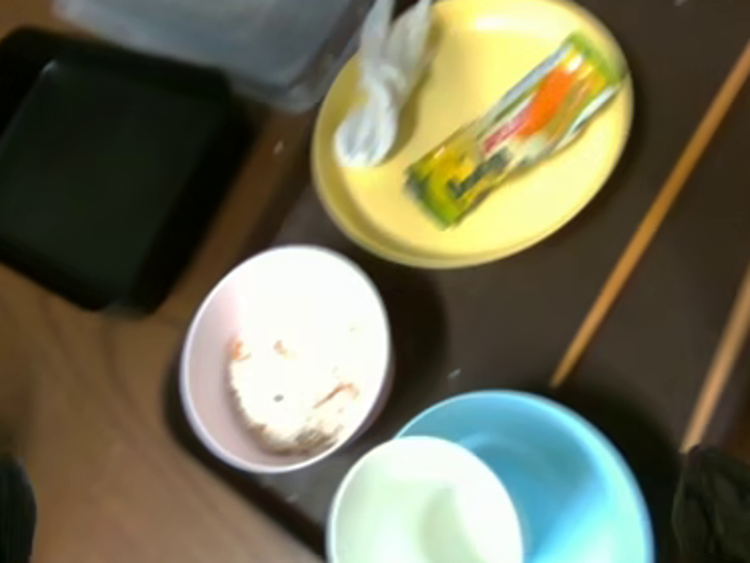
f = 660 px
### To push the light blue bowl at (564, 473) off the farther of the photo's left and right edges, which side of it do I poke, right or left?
right

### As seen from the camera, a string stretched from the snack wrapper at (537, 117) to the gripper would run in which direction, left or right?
left

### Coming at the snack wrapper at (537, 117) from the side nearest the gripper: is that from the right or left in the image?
left

